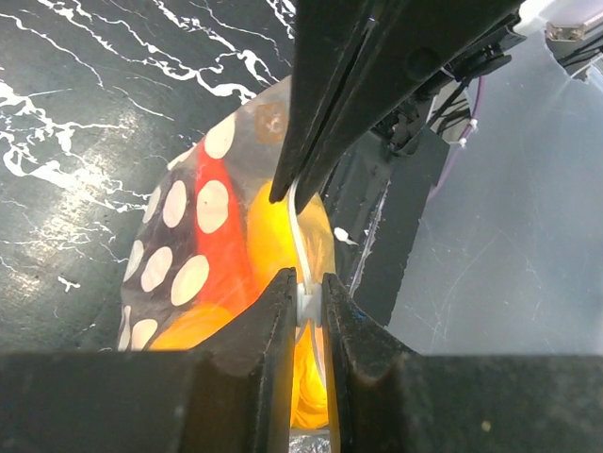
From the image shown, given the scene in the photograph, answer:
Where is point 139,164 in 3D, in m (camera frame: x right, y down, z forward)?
(-0.135, -0.052, 0.346)

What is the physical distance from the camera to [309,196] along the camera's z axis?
0.147 meters

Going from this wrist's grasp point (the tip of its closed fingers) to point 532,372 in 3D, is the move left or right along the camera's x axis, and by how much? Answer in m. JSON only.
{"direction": "right", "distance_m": 0.016}

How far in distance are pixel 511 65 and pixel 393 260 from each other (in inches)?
15.00

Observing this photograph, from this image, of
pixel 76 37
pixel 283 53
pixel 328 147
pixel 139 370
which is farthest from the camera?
pixel 283 53

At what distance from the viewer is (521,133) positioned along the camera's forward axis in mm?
576

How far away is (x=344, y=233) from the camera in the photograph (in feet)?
1.380

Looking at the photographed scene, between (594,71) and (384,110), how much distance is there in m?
0.801

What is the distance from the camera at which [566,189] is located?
600 millimetres

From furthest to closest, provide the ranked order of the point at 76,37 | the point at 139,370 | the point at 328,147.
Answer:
the point at 76,37
the point at 328,147
the point at 139,370

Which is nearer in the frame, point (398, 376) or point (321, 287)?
point (398, 376)

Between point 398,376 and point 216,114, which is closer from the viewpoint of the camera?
point 398,376

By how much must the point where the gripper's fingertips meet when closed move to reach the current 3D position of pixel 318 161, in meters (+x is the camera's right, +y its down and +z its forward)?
(0.003, -0.040, -0.016)

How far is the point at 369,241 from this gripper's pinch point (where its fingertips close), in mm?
290

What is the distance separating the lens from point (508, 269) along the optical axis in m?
0.515

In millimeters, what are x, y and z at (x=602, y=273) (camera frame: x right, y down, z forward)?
(462, 72, 602)

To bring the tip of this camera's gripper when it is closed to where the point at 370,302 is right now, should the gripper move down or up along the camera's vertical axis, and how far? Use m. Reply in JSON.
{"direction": "down", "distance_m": 0.059}

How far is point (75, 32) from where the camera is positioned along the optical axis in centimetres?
34.4

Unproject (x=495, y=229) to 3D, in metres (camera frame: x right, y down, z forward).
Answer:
(0.250, 0.004, 0.516)

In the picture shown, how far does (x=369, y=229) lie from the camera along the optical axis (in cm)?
43.4

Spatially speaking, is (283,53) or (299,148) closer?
(299,148)

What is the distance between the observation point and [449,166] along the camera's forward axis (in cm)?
50.1

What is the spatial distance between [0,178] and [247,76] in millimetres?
225

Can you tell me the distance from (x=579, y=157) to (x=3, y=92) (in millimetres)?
744

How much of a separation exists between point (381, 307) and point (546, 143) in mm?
398

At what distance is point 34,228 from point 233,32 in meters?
0.254

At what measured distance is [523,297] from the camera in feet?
1.697
